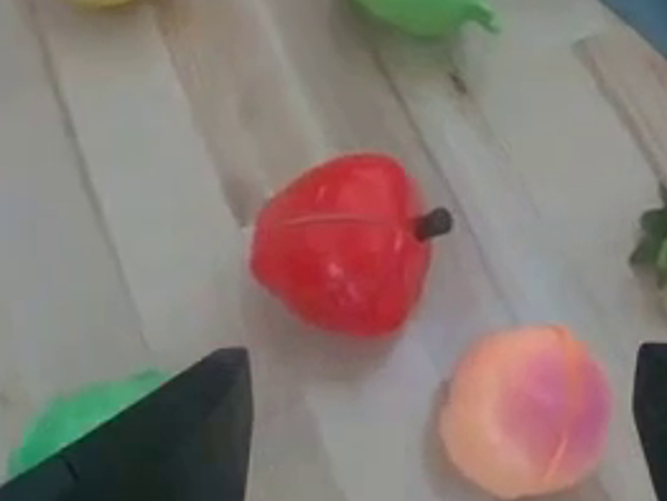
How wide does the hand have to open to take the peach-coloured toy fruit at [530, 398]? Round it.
Best guess: 0.05 meters.
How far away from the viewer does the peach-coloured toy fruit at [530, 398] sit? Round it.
The peach-coloured toy fruit at [530, 398] sits about 0.24 meters away.
